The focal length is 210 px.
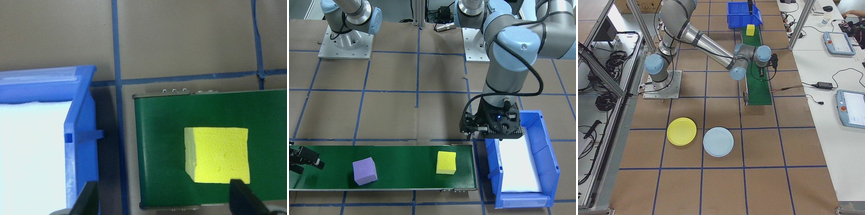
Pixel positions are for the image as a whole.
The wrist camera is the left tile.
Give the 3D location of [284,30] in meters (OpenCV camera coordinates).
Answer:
(0.238, -0.130, 0.358)

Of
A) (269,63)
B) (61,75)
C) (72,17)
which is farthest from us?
(72,17)

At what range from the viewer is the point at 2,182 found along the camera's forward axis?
0.335 metres

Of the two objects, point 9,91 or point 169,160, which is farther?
point 9,91

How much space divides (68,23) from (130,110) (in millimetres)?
193

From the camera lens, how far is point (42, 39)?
385 millimetres

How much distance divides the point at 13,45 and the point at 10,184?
0.786ft

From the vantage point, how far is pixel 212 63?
361 mm

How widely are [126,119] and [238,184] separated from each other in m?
0.251

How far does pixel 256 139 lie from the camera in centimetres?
28.1

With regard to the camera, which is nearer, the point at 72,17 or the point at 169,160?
the point at 169,160

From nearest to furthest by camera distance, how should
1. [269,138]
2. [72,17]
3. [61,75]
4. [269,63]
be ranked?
[269,138], [61,75], [269,63], [72,17]

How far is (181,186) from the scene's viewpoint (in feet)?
0.923

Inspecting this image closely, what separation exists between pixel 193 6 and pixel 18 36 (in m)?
0.316

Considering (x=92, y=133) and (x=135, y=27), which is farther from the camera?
(x=135, y=27)

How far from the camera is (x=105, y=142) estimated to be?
36.3 cm

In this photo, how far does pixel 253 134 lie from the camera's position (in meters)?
0.282

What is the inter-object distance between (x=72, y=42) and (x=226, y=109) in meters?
0.281

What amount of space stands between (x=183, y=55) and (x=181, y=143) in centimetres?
16.0

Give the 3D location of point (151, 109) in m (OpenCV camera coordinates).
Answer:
(0.011, 0.002, 0.293)

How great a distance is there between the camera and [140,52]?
371 millimetres

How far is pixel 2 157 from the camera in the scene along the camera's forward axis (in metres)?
0.339

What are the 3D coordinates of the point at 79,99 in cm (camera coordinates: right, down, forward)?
(-7.8, -1.0, 26.4)
